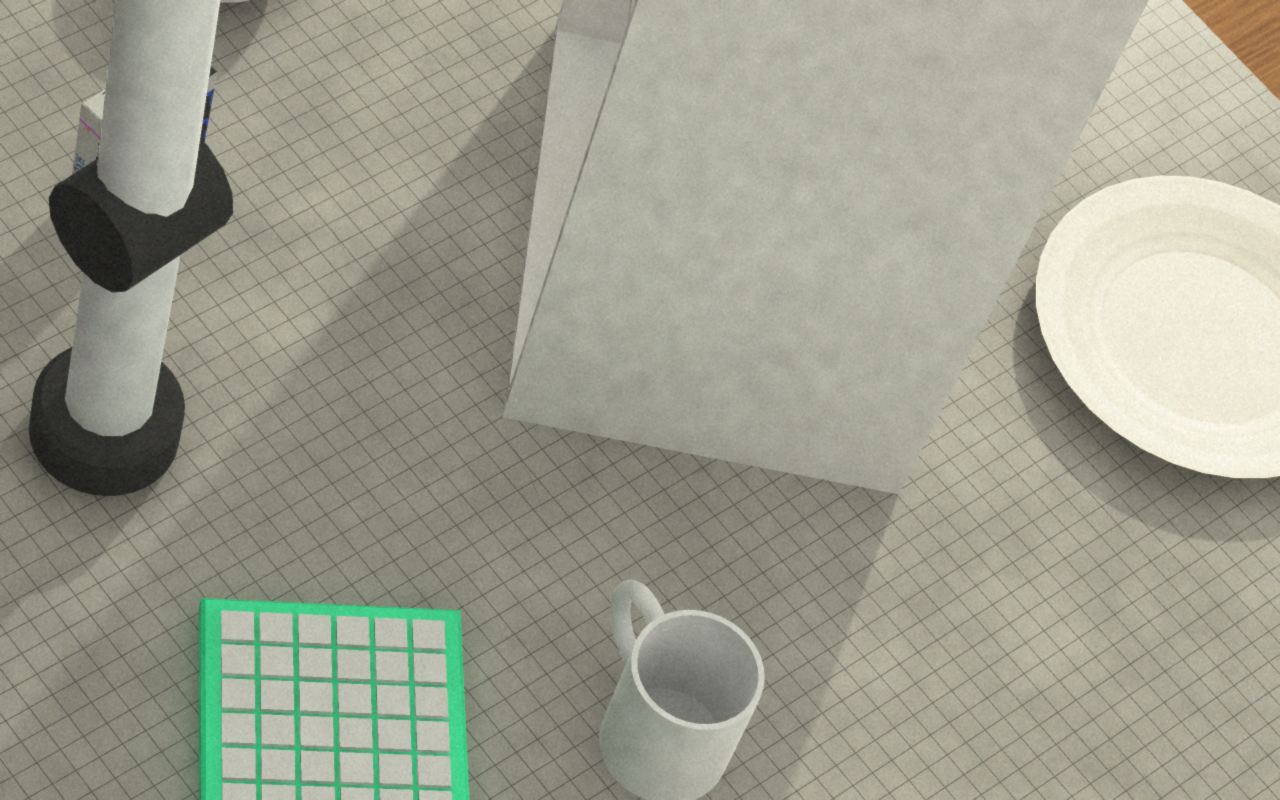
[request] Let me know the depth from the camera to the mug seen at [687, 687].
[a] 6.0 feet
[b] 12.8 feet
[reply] [a] 6.0 feet
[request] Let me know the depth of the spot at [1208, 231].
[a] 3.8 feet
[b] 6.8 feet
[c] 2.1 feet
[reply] [b] 6.8 feet
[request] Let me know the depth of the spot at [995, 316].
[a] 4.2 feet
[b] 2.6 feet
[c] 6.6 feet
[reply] [c] 6.6 feet
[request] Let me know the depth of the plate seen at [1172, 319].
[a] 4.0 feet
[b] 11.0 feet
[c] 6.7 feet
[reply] [c] 6.7 feet
